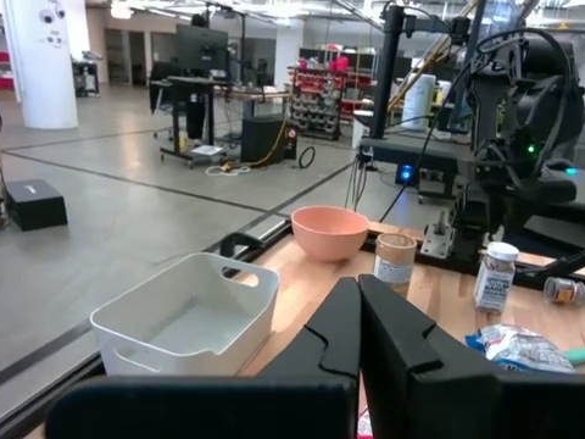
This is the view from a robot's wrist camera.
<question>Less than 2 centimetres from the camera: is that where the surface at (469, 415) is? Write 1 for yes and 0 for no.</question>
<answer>0</answer>
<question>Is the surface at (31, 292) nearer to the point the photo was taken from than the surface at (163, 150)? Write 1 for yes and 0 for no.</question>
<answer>1</answer>
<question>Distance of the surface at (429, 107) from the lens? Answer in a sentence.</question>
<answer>The estimated depth of the surface at (429, 107) from the camera is 146 centimetres.</answer>
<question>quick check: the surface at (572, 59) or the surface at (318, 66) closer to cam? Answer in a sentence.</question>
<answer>The surface at (572, 59) and the surface at (318, 66) differ in depth, and the closer of them is the surface at (572, 59).</answer>
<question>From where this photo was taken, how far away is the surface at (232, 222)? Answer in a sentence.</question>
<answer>The range from the camera to the surface at (232, 222) is 322 centimetres.</answer>
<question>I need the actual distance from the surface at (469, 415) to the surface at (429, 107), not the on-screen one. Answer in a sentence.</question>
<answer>distance from the surface at (469, 415) to the surface at (429, 107) is roughly 157 centimetres</answer>
